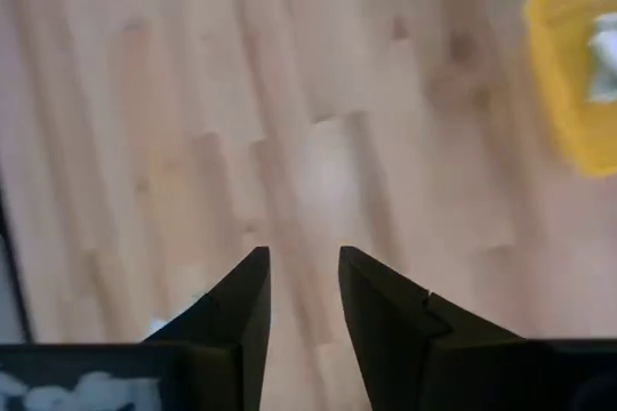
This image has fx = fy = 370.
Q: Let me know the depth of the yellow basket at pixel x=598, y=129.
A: ~248 mm
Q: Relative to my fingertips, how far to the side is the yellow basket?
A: 205 mm to the right
